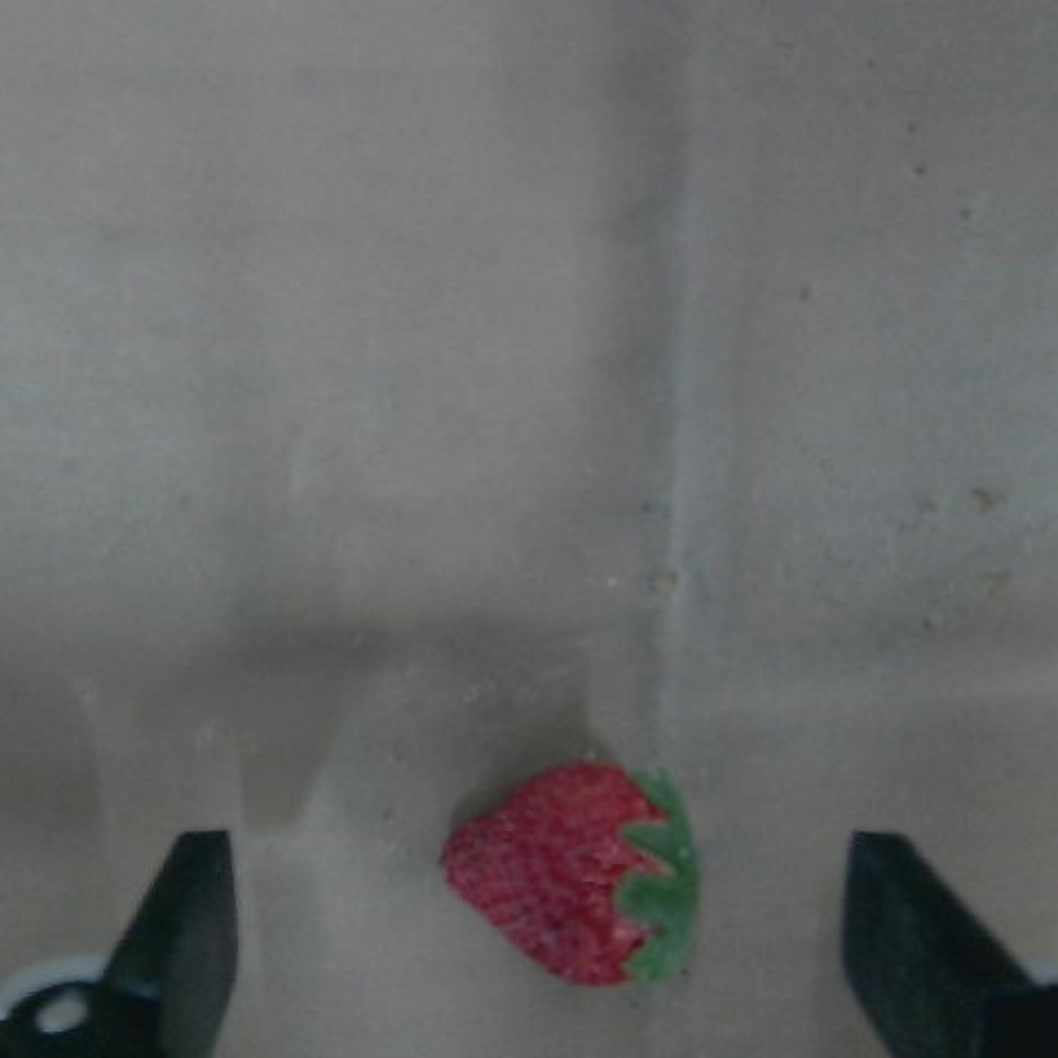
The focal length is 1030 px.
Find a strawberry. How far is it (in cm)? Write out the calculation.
Position in the image: (583, 869)
Endpoints: (446, 873), (695, 873)
Apparent size = 695 - 446 = 249 px
True size ~ 4.2 cm
Distance = focal length * true size / apparent size = 1030 * 4.2 / 249 = 17.4 cm
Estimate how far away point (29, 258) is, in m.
0.14
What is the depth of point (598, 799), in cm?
16.3
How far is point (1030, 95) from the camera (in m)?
0.15
